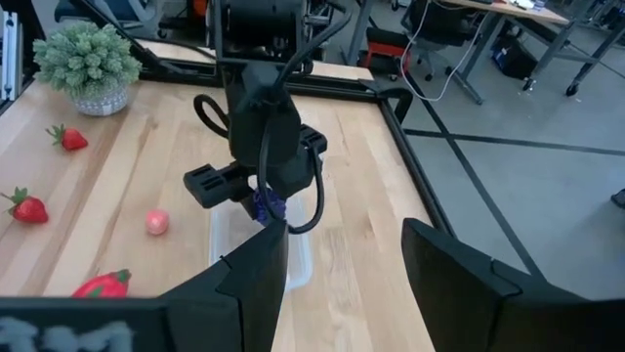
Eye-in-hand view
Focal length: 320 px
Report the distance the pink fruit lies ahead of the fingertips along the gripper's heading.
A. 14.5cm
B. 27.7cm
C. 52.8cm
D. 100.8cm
B.
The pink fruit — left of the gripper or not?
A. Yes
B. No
A.
